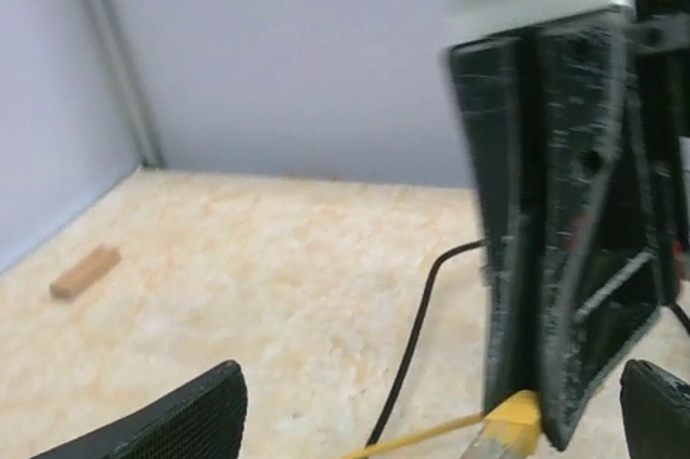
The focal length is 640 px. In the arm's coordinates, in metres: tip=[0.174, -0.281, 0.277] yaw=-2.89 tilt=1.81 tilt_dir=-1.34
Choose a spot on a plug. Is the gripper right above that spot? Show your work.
Plug: at (504, 443)
Going straight down, the gripper lands: below the image
Gap right in the image ~ 0.015 m
Gap up in the image ~ -0.004 m
Image right, in the arm's axes = (cos(yaw), sin(yaw)) = (cos(-2.89), sin(-2.89)) = (-0.969, -0.249)
Image up, in the arm's axes = (-sin(yaw), cos(yaw)) = (0.249, -0.969)
Move = gap right * image right + gap up * image up = 0.015 * (-0.969, -0.249) + (-0.004) * (0.249, -0.969) = (-0.016, 0.000) m
Goal = tip + move = (0.174, -0.281) + (-0.016, 0.000) = (0.158, -0.281) m
Length of the move = sqrt((-0.016)**2 + 0.000**2) = 0.016 m
Lined up (within 0.02 m)? 0.016 < 0.02, so yes
